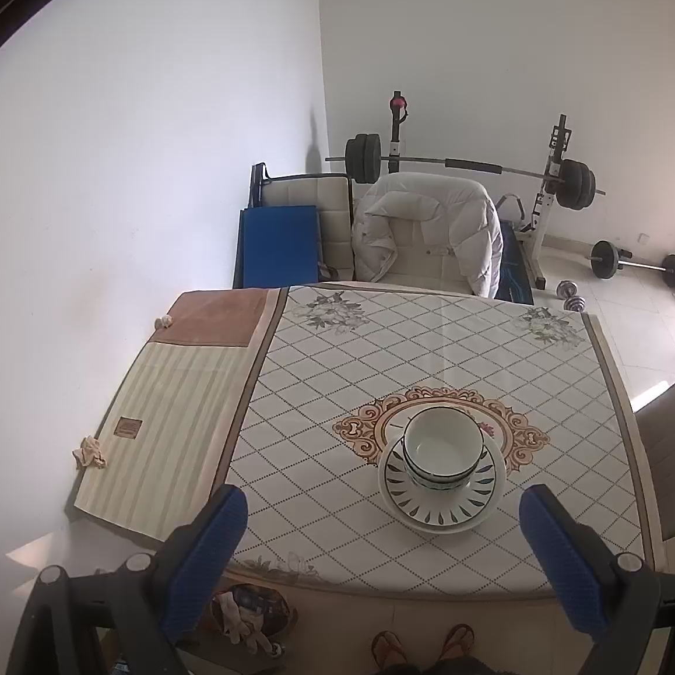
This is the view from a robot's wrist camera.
Operator: Would rotating the camera to the left push the bowl @ x=442, y=446 further from the centre of view?
[1] no
[2] yes
Robot: 2
Operator: Would the bowl @ x=442, y=446 get closer to the centre if the camera's view shifted right?
[1] no
[2] yes
Robot: 2
